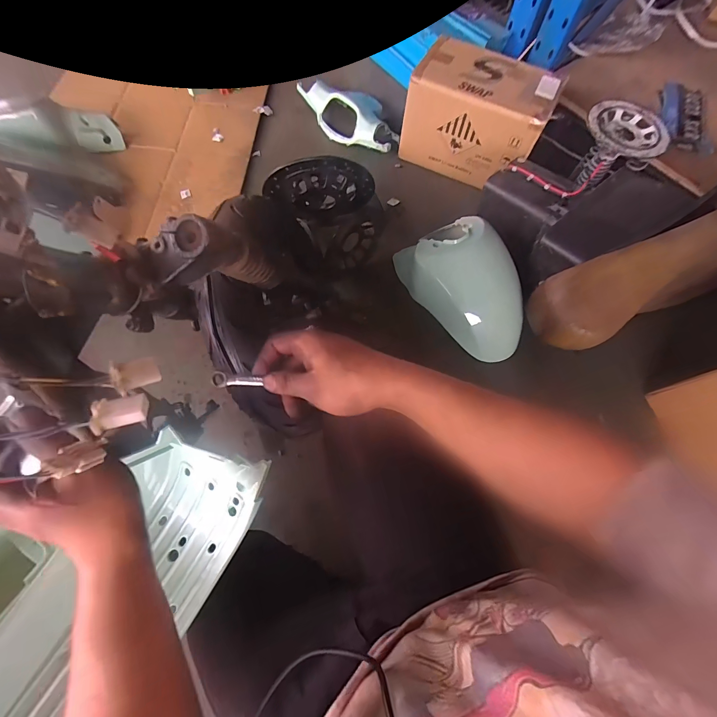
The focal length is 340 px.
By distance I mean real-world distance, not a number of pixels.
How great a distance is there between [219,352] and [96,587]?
285mm

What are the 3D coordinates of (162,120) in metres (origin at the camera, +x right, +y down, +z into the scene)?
(-0.661, -0.803, 1.143)

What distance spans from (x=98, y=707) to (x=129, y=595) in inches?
2.30

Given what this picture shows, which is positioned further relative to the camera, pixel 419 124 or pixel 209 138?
pixel 209 138

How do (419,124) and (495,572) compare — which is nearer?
(495,572)

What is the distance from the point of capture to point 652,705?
6.52 inches

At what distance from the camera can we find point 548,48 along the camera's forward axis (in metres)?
0.964

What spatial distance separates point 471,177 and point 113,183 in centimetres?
113.5

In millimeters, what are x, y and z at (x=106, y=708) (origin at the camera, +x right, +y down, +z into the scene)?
(-159, 221, 215)

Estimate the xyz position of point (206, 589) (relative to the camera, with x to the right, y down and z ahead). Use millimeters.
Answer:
(-184, 280, 412)

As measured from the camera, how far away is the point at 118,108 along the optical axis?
3.771ft

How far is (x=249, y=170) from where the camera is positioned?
1.107m

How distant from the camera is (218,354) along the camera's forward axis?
1.531ft

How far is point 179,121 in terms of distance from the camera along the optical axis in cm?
114.0

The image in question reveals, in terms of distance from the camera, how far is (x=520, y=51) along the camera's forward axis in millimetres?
1023

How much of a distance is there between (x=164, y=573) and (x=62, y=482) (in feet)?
0.861

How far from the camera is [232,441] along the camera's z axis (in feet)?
2.591

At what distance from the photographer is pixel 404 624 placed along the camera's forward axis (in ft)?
1.206

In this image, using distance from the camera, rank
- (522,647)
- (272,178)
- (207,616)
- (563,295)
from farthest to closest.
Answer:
(563,295) → (272,178) → (207,616) → (522,647)

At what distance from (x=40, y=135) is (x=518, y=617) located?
1.569 metres

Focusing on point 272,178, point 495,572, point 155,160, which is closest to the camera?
point 495,572

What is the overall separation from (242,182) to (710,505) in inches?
59.38

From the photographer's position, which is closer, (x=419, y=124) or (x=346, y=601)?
(x=346, y=601)
